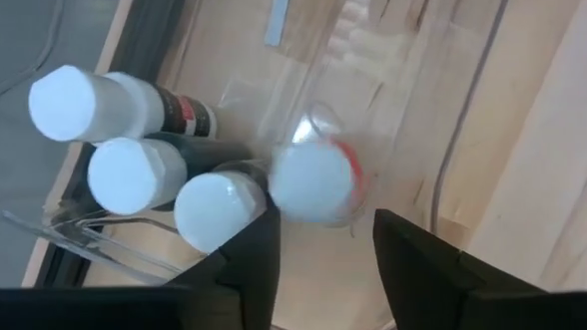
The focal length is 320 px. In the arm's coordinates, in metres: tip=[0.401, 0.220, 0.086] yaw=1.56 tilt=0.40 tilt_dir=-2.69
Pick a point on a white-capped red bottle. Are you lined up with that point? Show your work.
White-capped red bottle: at (317, 182)
Spot straight below the gripper: (335, 222)
Error right in the picture ≈ -0.004 m
Error up in the picture ≈ 0.013 m
Picture right, in the arm's axes = (cos(yaw), sin(yaw)) = (cos(1.56), sin(1.56)) = (0.011, 1.000)
Picture up, in the arm's axes = (-sin(yaw), cos(yaw)) = (-1.000, 0.011)
Move = error right × picture right + error up × picture up = -0.004 × (0.011, 1.000) + 0.013 × (-1.000, 0.011) = (-0.013, -0.004) m
Target = tip + move = (0.401, 0.220) + (-0.013, -0.004) = (0.388, 0.216) m
Distance to move = √((-0.013)² + (-0.004)²) = 0.014 m
Lined up (within 0.02 m)? 0.014 < 0.02, so yes
